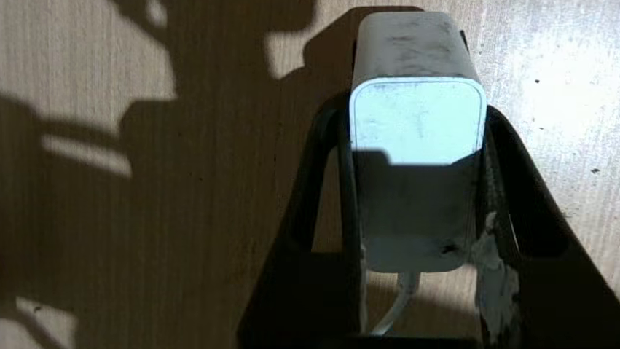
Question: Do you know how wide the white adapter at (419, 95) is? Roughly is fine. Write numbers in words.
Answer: One inch.

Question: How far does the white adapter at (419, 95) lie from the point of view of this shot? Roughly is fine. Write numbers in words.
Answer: Four inches.

